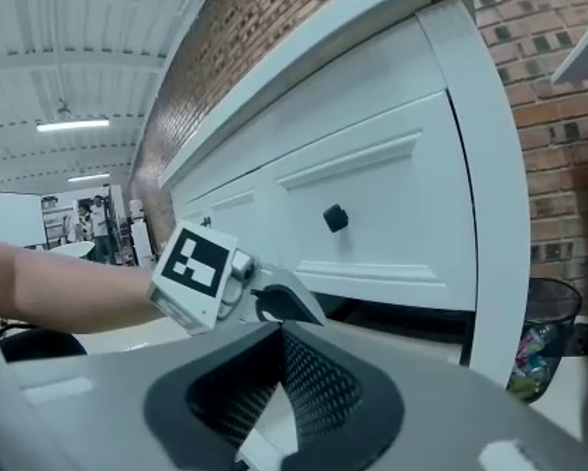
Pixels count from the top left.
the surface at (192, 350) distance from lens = 7.7 centimetres
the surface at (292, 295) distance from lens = 24.8 centimetres
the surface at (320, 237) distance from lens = 30.3 centimetres
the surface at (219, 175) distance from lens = 46.9 centimetres
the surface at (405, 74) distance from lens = 16.9 centimetres
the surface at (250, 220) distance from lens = 41.5 centimetres
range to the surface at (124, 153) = 347.2 centimetres
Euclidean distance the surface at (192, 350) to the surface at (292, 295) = 17.7 centimetres
